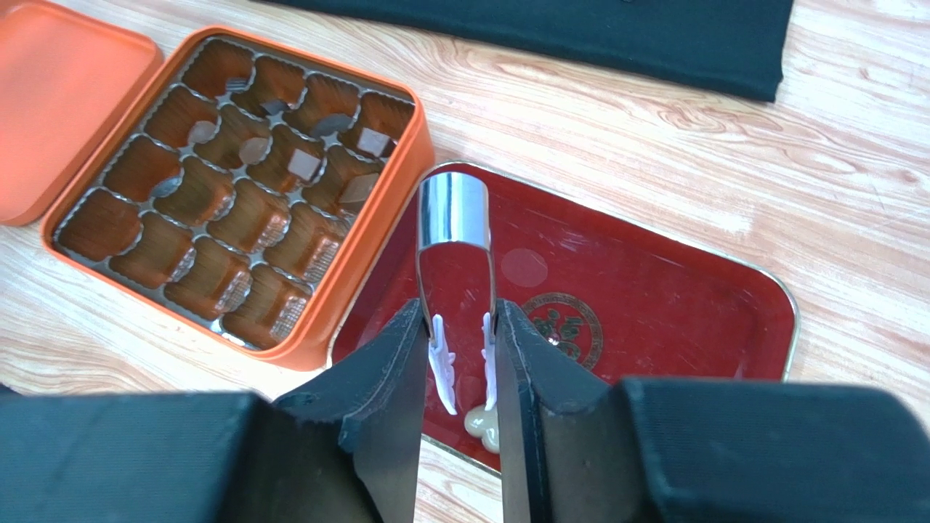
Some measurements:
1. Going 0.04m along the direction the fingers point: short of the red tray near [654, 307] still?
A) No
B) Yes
B)
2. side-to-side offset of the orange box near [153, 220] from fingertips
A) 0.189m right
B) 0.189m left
B)
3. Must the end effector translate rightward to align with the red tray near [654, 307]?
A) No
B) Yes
B)
